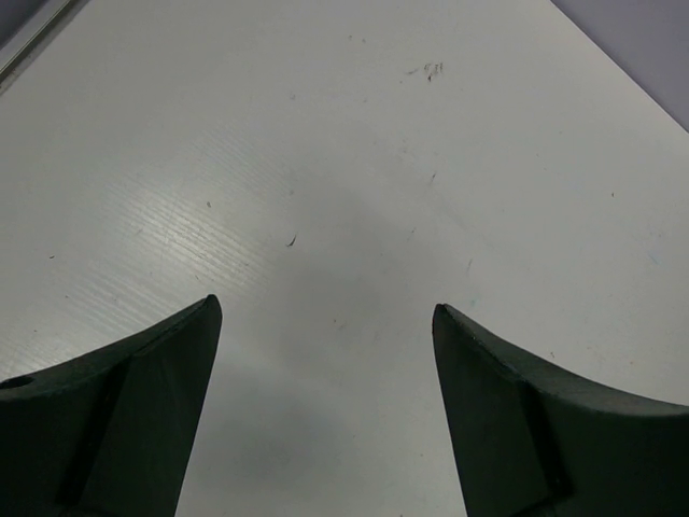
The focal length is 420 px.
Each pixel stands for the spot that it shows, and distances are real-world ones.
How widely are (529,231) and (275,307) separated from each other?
0.257m

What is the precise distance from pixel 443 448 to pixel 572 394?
0.323 m

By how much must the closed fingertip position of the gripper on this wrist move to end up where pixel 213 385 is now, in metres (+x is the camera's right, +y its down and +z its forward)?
(-0.088, 0.073, 0.157)

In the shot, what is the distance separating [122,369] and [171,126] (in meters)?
0.272

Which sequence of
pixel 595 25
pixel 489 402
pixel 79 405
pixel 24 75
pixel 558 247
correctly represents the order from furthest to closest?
pixel 595 25 → pixel 558 247 → pixel 24 75 → pixel 489 402 → pixel 79 405

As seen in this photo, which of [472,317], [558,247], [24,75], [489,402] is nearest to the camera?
[489,402]

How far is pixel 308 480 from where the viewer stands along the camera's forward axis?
1.056ft

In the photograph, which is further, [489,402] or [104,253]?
[104,253]

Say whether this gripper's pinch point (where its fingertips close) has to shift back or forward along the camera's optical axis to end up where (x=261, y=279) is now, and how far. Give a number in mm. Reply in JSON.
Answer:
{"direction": "forward", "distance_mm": 175}

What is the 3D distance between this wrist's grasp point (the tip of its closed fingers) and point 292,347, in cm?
18.7

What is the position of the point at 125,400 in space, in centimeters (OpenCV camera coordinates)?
(-4.5, 2.9, 8.6)

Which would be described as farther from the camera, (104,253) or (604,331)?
(604,331)

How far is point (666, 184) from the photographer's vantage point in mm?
481

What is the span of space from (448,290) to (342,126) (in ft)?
0.556

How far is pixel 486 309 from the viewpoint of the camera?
0.386 m

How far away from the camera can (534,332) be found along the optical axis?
0.402m

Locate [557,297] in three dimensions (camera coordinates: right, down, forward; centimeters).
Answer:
(21.2, 3.6, 41.4)

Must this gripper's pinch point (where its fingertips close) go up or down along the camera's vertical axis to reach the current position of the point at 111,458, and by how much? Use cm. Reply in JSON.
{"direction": "down", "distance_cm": 2.1}

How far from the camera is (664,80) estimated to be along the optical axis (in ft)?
1.542

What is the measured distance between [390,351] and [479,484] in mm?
255

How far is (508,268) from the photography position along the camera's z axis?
39.8 centimetres

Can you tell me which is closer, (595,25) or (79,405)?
(79,405)

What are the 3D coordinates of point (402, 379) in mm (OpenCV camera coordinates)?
(50, 99, 354)

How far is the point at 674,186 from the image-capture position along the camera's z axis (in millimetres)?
485

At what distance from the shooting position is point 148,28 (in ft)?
1.032

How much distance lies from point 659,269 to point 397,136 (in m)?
0.340

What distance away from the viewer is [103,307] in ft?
0.947
